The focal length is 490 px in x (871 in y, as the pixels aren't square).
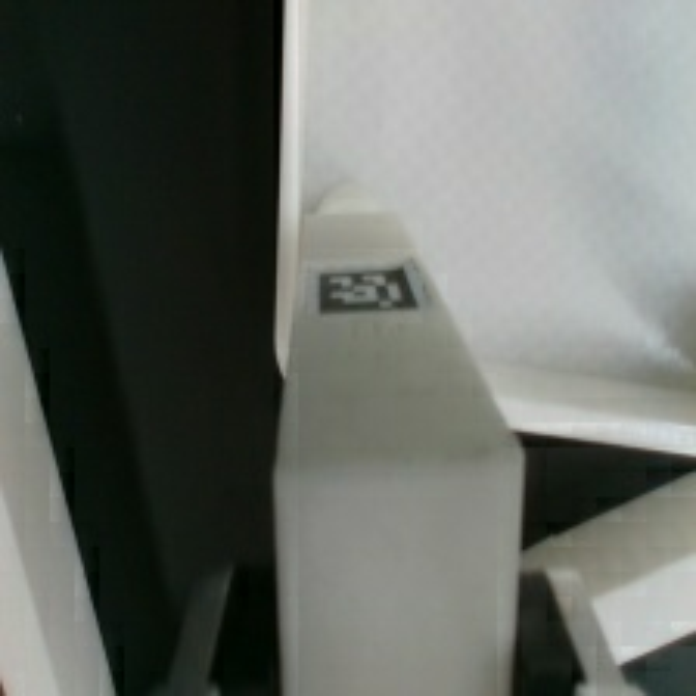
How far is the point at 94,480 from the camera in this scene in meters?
0.21

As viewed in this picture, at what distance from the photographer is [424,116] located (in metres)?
0.19

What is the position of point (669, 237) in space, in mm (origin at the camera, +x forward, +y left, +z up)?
(198, -127, 24)

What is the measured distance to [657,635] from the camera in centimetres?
19.5

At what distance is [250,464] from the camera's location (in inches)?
8.33

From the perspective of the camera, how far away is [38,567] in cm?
19.1

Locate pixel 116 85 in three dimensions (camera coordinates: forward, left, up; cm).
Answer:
(18.5, 8.9, 5.4)

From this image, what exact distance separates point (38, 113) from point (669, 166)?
0.800 ft

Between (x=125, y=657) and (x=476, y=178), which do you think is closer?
(x=476, y=178)

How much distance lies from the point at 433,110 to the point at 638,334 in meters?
0.10

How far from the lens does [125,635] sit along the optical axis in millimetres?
222

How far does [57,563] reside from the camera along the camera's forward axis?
201mm

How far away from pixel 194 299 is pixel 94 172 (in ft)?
0.15

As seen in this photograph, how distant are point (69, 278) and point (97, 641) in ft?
0.30

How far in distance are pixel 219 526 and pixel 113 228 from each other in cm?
8.2

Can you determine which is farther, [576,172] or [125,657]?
[125,657]

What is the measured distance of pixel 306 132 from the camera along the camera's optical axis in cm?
18.7

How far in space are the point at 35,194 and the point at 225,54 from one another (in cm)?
8.0

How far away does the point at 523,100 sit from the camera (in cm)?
18.8

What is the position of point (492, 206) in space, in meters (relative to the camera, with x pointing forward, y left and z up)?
(0.194, -0.055, 0.030)

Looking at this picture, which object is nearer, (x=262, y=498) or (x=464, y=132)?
(x=464, y=132)
